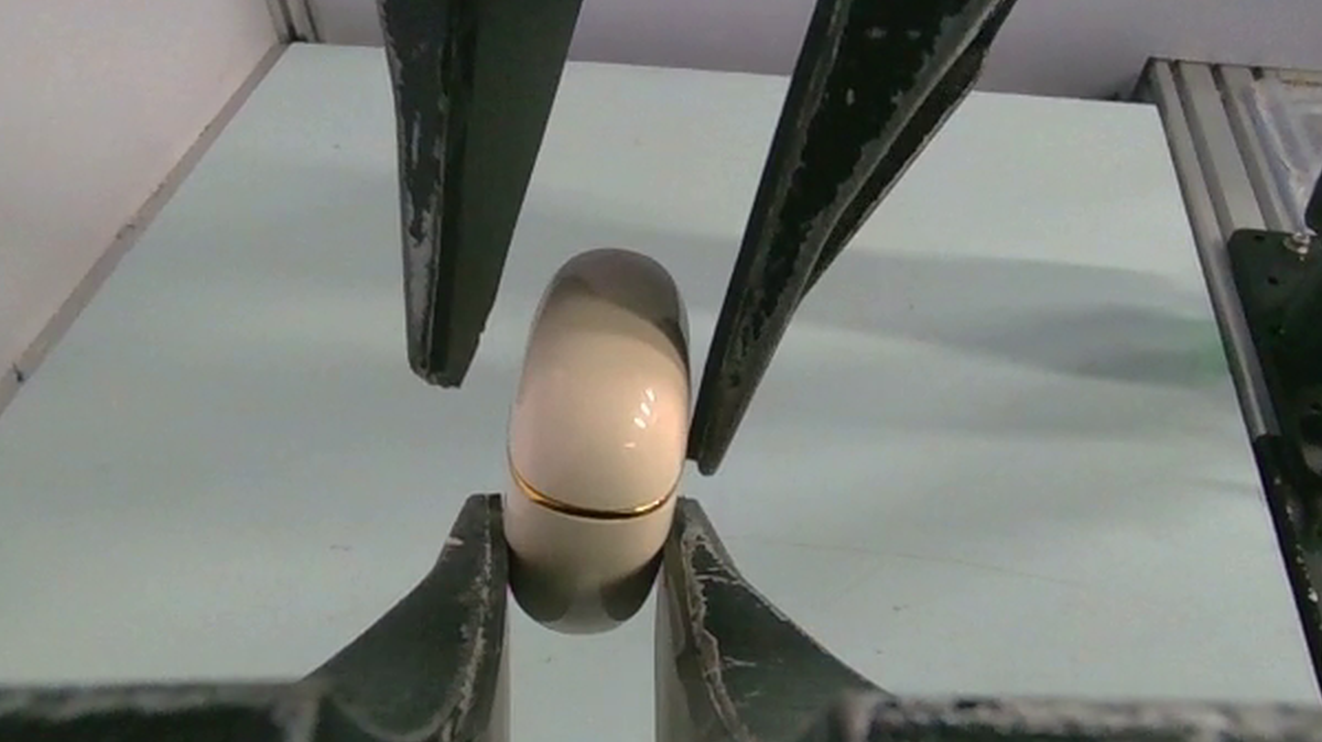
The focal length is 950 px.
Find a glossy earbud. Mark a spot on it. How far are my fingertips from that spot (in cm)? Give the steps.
Where the fingertips would meet: at (600, 521), depth ~ 14.9 cm
Glossy earbud: at (600, 408), depth ~ 11.2 cm
Forward = object depth - fingertip depth = 11.2 - 14.9 = -3.7 cm
Right of the fingertips ~ 0.0 cm
Down from the fingertips ~ -1.8 cm
Straight-line distance = sqrt(forward**2 + right**2 + down**2) = sqrt((-3.7)**2 + 0.0**2 + (-1.8)**2) = 4.1 cm
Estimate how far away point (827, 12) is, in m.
0.097
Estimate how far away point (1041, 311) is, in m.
0.579
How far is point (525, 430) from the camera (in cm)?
11.5
